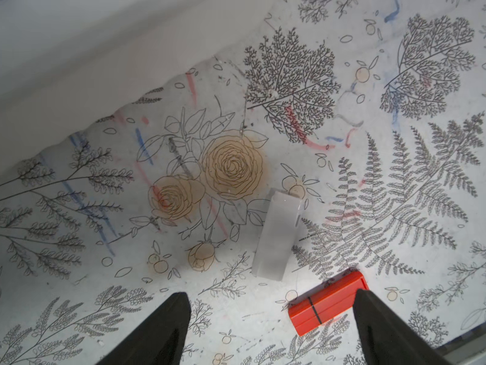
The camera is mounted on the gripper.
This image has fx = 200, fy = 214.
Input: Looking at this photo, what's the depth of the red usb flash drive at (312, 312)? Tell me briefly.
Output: 13.2 centimeters from the camera.
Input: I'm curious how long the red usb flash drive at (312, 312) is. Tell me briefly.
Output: Maybe 5.3 centimeters.
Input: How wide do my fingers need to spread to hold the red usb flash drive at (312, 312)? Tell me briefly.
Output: Just about 1.8 centimeters.
